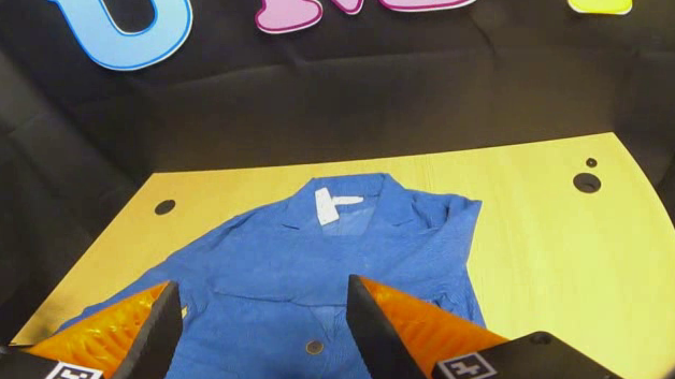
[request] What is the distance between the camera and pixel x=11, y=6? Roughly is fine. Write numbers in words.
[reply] Forty-two centimetres
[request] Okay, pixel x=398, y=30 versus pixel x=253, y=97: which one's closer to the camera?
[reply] Pixel x=398, y=30
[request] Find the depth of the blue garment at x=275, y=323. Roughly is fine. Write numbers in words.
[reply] Forty-three centimetres
